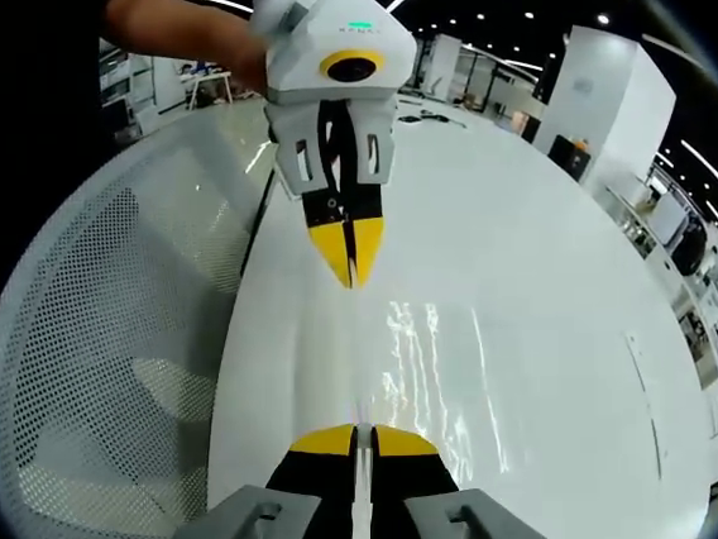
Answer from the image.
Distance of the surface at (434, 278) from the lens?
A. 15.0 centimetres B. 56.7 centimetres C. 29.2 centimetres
C
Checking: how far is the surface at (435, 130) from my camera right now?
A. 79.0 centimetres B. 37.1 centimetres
A
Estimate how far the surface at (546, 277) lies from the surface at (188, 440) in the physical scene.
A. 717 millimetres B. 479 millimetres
B
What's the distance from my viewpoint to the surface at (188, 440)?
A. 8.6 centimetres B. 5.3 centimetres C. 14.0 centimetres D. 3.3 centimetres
C
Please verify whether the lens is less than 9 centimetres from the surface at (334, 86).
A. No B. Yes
A
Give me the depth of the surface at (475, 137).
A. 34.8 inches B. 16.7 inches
A
